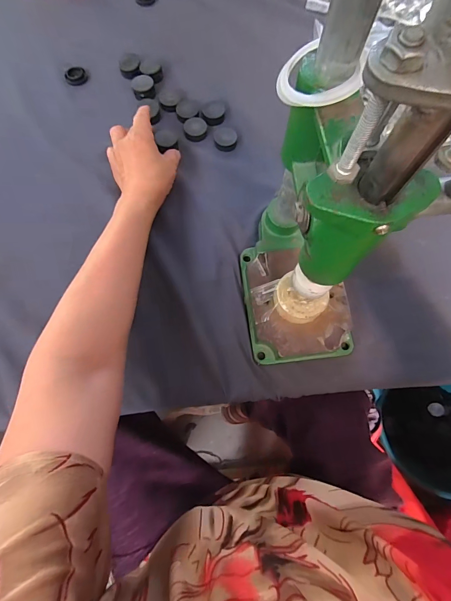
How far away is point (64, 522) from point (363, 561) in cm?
20.8

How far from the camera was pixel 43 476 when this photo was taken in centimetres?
18.5

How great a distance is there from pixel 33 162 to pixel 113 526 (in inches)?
19.61

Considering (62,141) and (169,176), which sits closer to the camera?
(169,176)

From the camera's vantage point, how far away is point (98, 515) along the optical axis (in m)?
0.197

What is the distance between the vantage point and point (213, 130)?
46.8 cm

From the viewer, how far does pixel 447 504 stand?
635mm

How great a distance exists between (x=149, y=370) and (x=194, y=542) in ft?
0.566

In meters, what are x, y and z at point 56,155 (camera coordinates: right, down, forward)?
(-0.244, -0.209, 0.457)

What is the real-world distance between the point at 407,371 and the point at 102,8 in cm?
72.7

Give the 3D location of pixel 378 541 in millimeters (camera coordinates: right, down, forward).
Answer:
(112, 176, 231)

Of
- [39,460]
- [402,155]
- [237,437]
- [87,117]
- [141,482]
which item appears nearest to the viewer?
[402,155]

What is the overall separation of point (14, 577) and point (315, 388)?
308 millimetres

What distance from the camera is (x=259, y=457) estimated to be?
76.7cm

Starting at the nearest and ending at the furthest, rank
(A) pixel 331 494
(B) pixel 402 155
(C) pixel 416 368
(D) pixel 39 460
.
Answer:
(B) pixel 402 155 < (D) pixel 39 460 < (A) pixel 331 494 < (C) pixel 416 368

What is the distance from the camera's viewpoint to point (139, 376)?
1.186 ft

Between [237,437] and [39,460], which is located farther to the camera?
[237,437]

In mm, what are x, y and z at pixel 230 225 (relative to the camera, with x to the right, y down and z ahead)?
(6, -101, 421)

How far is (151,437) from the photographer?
454mm

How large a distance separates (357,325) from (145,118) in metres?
0.372

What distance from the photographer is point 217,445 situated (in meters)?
0.793

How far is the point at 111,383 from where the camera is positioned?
27.7cm
